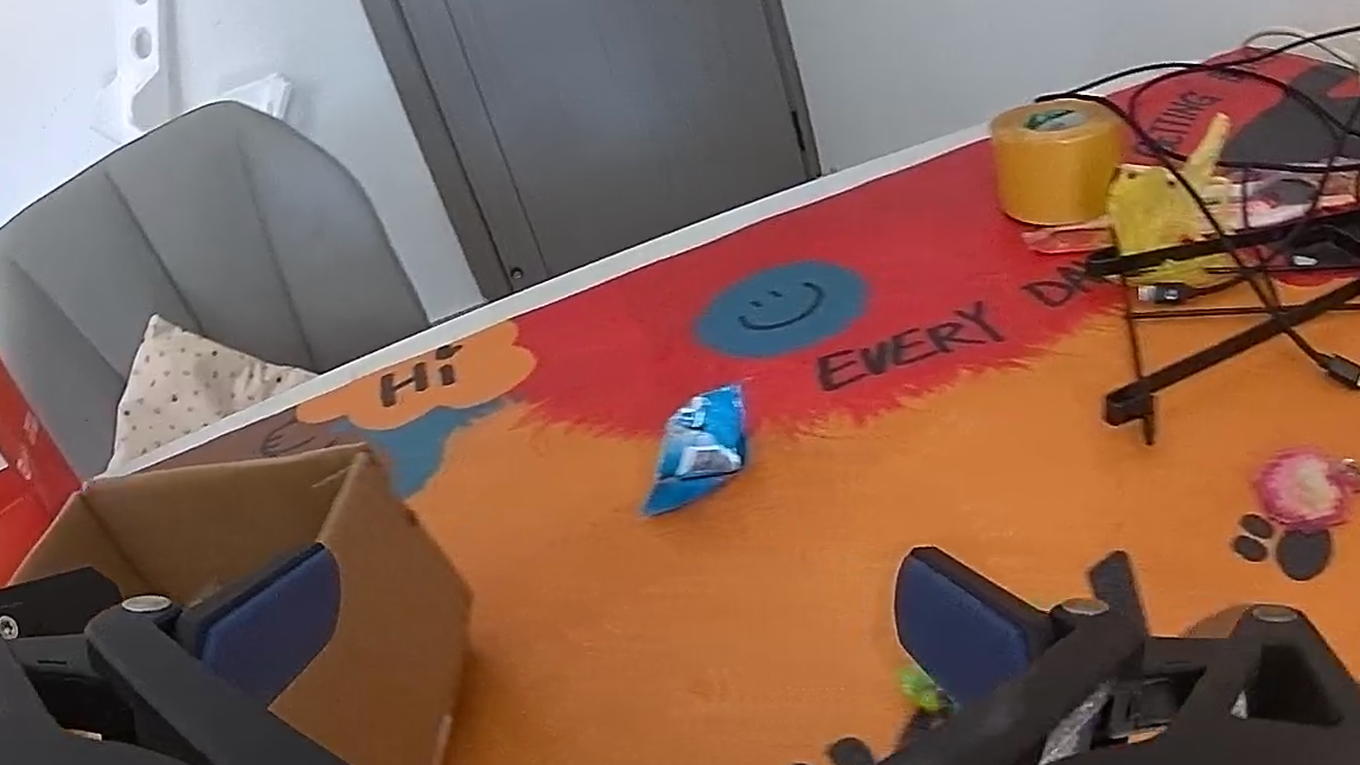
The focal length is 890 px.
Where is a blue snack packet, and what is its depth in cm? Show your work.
Position in the image: (697, 450)
Opposite edges: (669, 418), (718, 487)
Size in the image = sqrt((718 - 669)**2 + (487 - 418)**2) = 85 px
Physical size ~ 3.5 cm
Depth = focal length * physical size / size in the image = 890 * 3.5 / 85 = 36.6 cm
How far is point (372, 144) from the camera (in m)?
1.899
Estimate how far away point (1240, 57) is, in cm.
57.7
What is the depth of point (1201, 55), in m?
0.733
